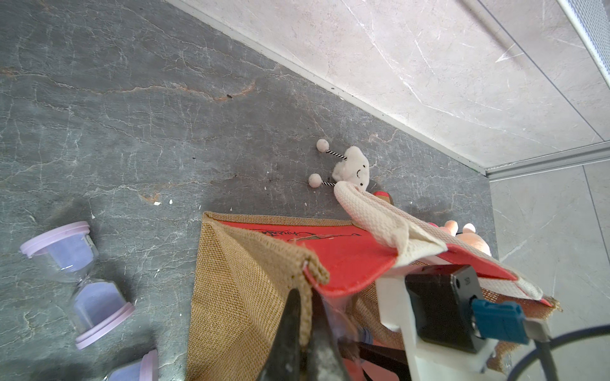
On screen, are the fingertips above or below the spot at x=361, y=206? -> Below
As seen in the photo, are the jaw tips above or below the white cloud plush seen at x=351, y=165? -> Below
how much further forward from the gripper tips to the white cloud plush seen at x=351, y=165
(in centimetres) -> 27.2 cm
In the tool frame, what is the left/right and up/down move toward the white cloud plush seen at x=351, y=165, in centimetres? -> Right 8.1 cm / down 5.1 cm
